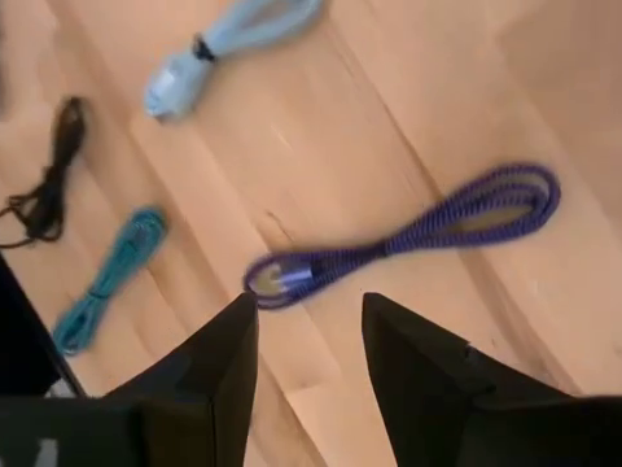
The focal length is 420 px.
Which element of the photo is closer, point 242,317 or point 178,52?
point 242,317

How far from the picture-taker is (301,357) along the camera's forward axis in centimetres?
24.8

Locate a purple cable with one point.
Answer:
(408, 240)

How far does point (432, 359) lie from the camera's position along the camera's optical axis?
0.239ft

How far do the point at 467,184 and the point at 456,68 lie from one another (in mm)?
48

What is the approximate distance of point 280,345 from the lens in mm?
252

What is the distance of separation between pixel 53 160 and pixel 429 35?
0.249m

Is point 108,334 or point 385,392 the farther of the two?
point 108,334

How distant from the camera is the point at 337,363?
240 mm

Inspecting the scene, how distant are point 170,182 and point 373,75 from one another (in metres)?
0.134

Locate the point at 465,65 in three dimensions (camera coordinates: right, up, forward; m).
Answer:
(0.062, 0.068, 0.177)

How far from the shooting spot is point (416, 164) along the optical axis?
0.639 ft

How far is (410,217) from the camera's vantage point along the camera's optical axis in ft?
0.664

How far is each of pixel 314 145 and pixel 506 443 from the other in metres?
0.172

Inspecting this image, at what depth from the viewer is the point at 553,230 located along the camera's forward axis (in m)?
0.181

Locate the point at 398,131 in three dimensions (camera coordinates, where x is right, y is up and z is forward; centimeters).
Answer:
(3.8, 4.5, 19.4)

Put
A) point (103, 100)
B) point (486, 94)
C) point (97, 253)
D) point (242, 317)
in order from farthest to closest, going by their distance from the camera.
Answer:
point (97, 253) → point (103, 100) → point (486, 94) → point (242, 317)

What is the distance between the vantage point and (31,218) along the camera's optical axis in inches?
11.93
